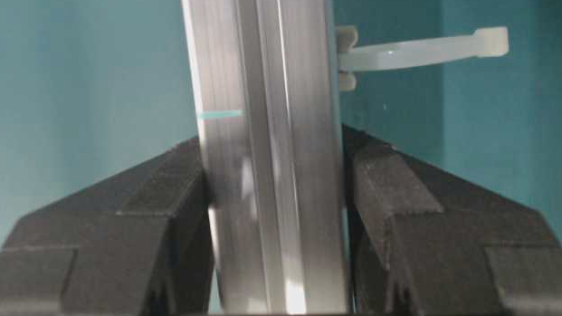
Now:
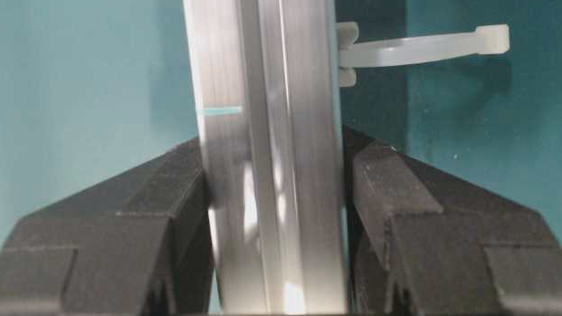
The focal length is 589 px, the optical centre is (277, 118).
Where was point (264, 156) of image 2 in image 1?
moved
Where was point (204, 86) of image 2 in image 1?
moved
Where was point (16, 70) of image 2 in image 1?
[69, 26]
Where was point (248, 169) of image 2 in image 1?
moved
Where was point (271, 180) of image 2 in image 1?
moved
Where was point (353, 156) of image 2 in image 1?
on the gripper
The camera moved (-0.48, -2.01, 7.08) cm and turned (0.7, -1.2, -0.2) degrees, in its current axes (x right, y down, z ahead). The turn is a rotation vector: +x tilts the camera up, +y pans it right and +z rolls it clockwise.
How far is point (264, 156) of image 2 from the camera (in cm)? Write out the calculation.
Same point in image 1: it moved, so can't triangulate
Estimated depth ≈ 11.4 cm
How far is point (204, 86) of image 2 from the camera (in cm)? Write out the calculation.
Same point in image 1: it moved, so can't triangulate
Estimated depth ≈ 11.2 cm
